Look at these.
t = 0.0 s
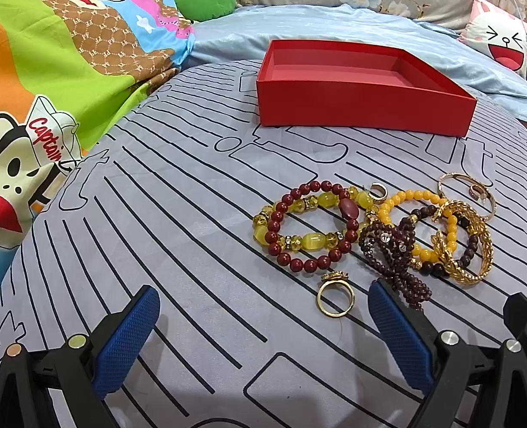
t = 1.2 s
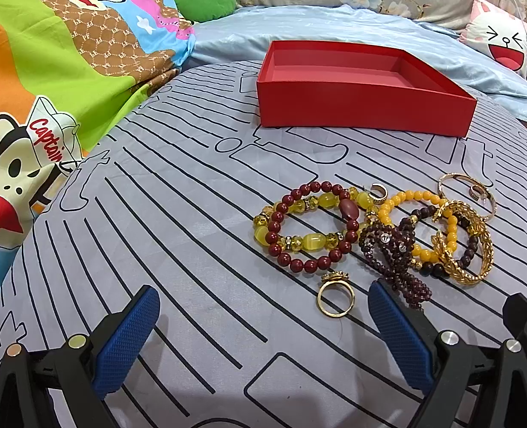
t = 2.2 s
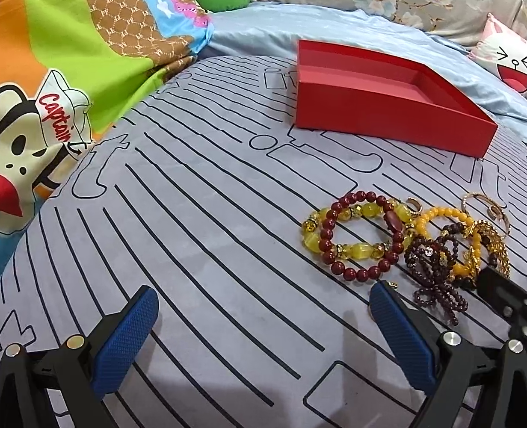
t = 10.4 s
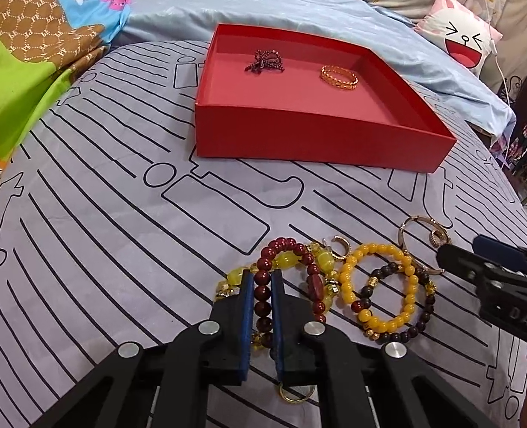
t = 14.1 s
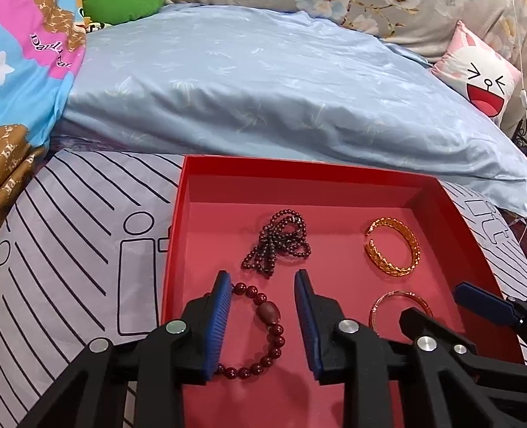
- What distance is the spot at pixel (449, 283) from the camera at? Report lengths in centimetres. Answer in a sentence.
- Its depth is about 19.7cm.
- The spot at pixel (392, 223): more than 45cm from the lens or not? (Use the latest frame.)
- nope
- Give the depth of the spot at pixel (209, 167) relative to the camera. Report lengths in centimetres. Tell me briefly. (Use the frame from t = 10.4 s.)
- Estimated at 19.8cm.
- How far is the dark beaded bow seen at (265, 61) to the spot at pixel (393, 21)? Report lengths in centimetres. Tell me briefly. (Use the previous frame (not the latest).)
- Best guess: 103.0cm.
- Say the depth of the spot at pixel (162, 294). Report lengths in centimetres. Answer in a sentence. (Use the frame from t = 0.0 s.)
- The camera is 14.0cm from the spot at pixel (162, 294).
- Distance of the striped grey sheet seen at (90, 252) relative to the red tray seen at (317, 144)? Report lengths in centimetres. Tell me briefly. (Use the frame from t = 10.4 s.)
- Around 18.2cm.
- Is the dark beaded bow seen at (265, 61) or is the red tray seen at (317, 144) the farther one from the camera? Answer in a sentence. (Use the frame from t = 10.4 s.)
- The dark beaded bow, it's more distant.
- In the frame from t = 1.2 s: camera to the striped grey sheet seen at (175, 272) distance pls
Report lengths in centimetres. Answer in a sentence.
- The striped grey sheet seen at (175, 272) sits about 15.1cm away.
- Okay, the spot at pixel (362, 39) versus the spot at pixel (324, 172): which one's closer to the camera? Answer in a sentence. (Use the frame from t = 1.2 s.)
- The spot at pixel (324, 172) is closer to the camera.
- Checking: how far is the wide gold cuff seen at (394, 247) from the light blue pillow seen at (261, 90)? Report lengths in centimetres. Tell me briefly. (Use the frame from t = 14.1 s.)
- About 24.4cm, straight-line.
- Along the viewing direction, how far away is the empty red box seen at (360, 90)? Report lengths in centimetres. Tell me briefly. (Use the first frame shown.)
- 20.6cm.
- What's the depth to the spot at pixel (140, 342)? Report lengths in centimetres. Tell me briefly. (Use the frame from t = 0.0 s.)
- 9.3cm or so.
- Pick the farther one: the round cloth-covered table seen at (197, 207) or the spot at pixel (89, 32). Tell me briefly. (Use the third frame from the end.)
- the spot at pixel (89, 32)
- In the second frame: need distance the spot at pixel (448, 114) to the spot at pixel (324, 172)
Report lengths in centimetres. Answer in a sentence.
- It's about 15.9cm.
